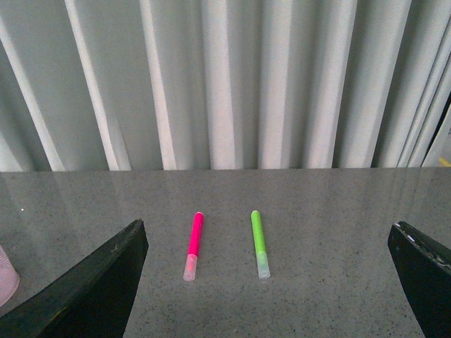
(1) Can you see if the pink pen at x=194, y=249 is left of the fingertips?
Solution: yes
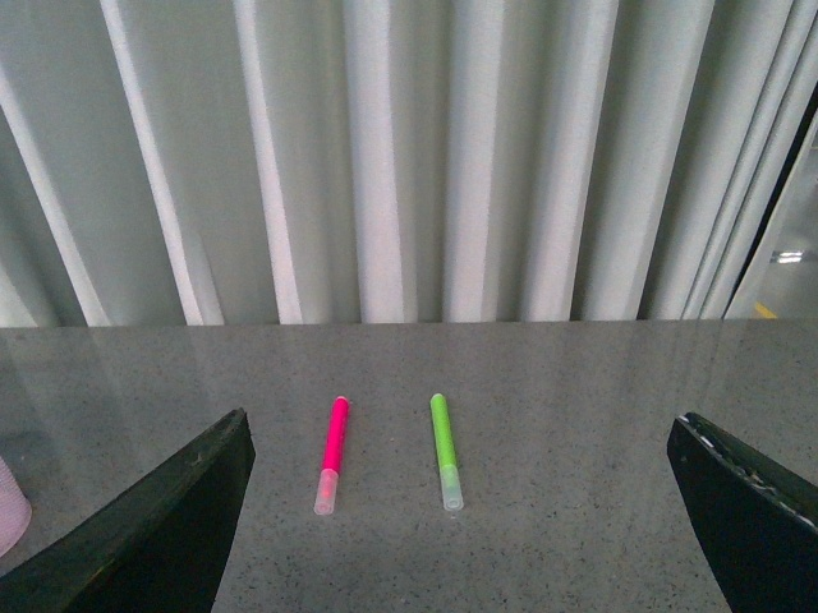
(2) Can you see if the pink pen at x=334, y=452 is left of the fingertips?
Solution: yes
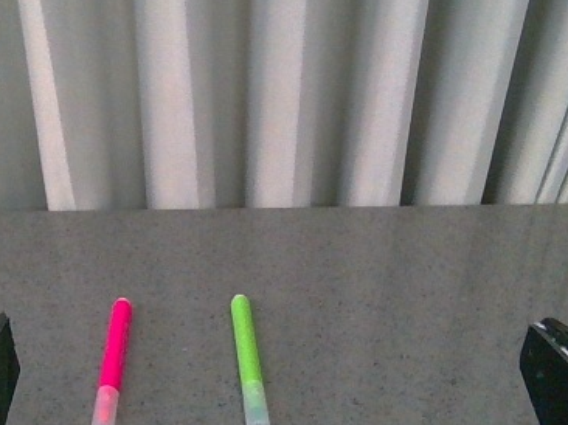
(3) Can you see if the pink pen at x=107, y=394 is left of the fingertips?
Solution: yes
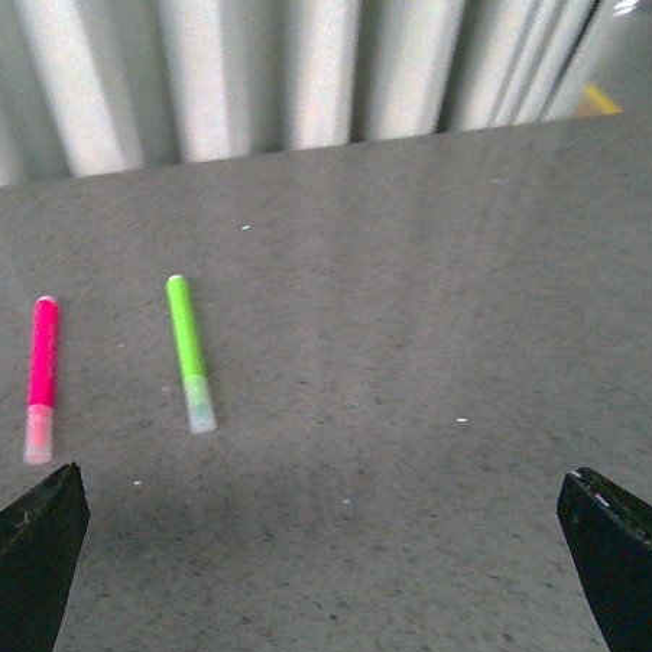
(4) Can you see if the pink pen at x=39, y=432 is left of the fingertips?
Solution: yes
